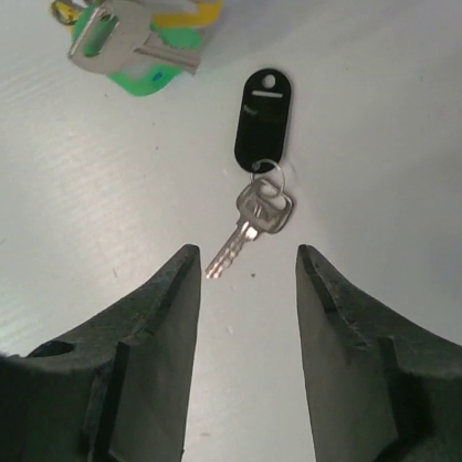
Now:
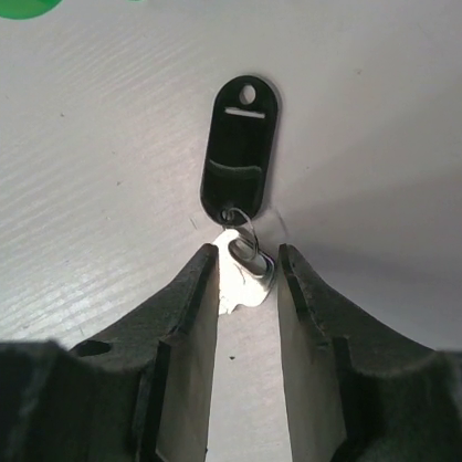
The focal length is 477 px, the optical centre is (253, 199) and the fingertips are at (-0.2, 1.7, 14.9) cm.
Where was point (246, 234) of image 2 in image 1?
[271, 180]
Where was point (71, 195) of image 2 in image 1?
[111, 158]
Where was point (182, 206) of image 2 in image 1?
[217, 161]
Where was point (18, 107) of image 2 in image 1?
[60, 89]
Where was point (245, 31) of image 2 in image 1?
[267, 39]
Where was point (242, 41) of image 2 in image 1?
[264, 46]
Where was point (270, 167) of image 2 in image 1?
[287, 132]
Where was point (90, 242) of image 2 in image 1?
[126, 195]
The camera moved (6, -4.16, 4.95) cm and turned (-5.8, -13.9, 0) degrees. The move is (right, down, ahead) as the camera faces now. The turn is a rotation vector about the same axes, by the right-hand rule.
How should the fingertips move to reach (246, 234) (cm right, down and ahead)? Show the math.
Same point in image 1: (271, 180)
Lens distortion: small
Without the rotation = (271, 180) rotated by (5.8, 13.9, 0) degrees = (391, 129)
Parallax in x = 391 − 246 = 145 px
Pixels from centre = 391 − 253 = 138 px
Depth = (focal length × move right − pixels from centre × move ahead) ÷ parallax = (477 × 6 − 138 × 4.95) ÷ 145 = (2862 − 683.1) ÷ 145 = 2178.9 ÷ 145 = 15.0 cm
Right of the camera = (x − centre x) × depth ÷ focal length = (246 − 253) × 15.0 ÷ 477 = -0.2 cm
Down from the camera = (y − centre y) × depth ÷ focal length = (234 − 199) × 15.0 ÷ 477 = 1.1 cm
Offset = (right, down, depth) − fingertips = (-0.2, 1.1, 15.0) − (-0.2, 1.7, 14.9) = (0.0, -0.6, 0.1) cm
Is that point where the fingertips would close? maybe
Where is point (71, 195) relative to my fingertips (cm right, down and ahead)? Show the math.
Same point in image 1: (111, 158)
Lens distortion: small
Without the rotation = (111, 158) rotated by (5.8, 13.9, 0) degrees = (230, 111)
Parallax in x = 230 − 71 = 159 px
Pixels from centre = 230 − 253 = -23 px
Depth = (focal length × move right − pixels from centre × move ahead) ÷ parallax = (477 × 6 − (-23) × 4.95) ÷ 159 = (2862 − (-113.85)) ÷ 159 = 2975.85 ÷ 159 = 18.7 cm
Right of the camera = (x − centre x) × depth ÷ focal length = (71 − 253) × 18.7 ÷ 477 = -7.1 cm
Down from the camera = (y − centre y) × depth ÷ focal length = (195 − 199) × 18.7 ÷ 477 = -0.2 cm
Offset = (right, down, depth) − fingertips = (-7.1, -0.2, 18.7) − (-0.2, 1.7, 14.9) = (-6.9, -1.9, 3.8) cm
Is that point where the fingertips would close? no
